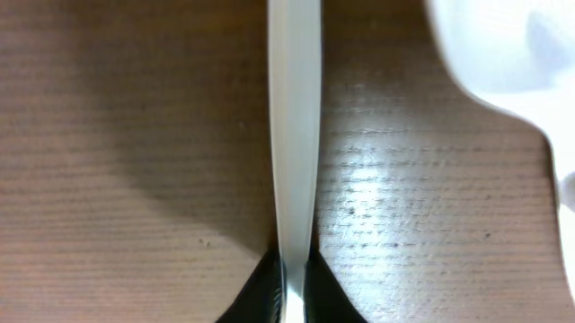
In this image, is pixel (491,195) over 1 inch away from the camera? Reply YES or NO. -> YES
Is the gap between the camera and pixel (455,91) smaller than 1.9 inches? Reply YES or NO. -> NO
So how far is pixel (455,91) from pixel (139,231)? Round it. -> 4 inches
